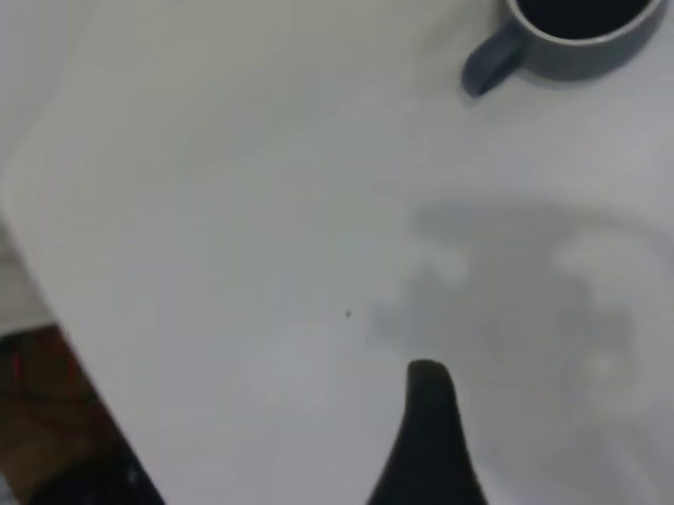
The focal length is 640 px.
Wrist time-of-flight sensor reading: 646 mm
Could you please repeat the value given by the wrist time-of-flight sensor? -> 646 mm
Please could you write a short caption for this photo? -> Grey mug on a white table
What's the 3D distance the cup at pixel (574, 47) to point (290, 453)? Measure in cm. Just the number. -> 34.0
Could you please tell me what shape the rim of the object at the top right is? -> Round
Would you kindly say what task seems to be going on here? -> The gripper seems to be moving over a table, perhaps to reach for a mug.
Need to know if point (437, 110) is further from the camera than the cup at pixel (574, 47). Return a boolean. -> true
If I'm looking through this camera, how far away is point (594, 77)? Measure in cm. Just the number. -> 41.0
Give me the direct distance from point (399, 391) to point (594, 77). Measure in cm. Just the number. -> 24.6
